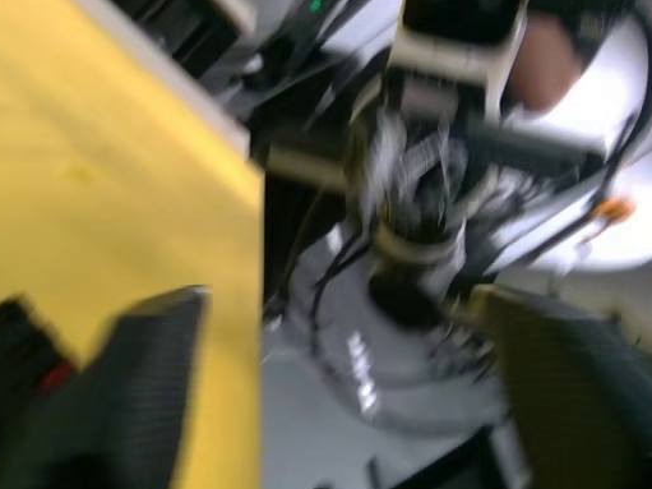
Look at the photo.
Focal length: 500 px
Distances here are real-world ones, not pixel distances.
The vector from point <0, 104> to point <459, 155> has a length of 290 mm.
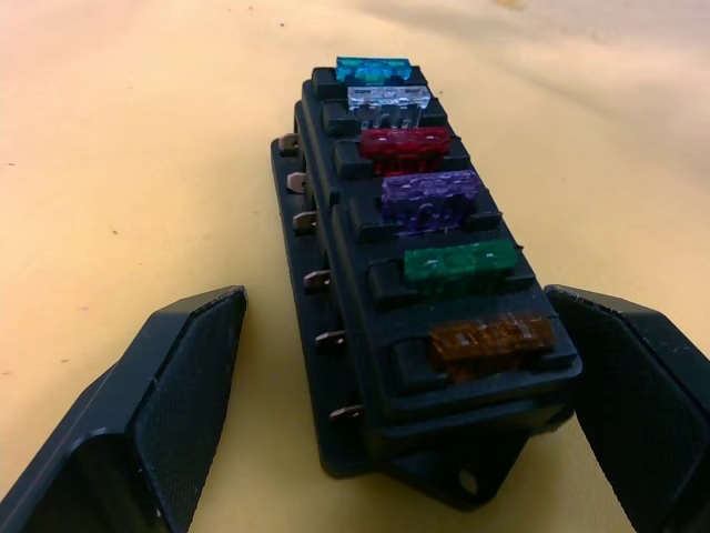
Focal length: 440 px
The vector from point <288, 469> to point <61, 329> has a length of 60 mm.
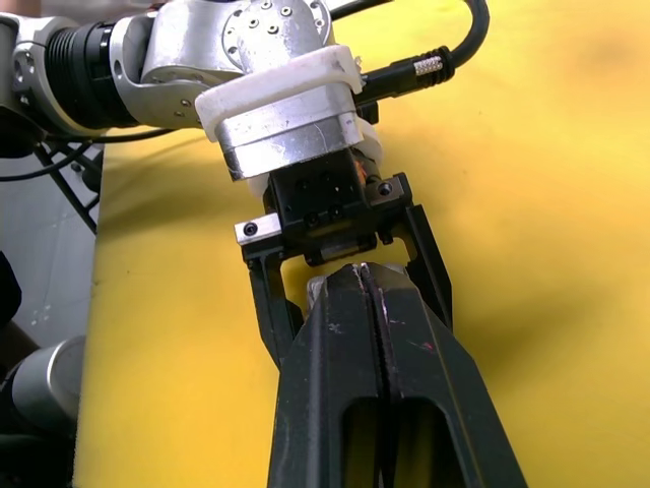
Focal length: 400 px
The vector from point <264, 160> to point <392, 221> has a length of 71 mm.
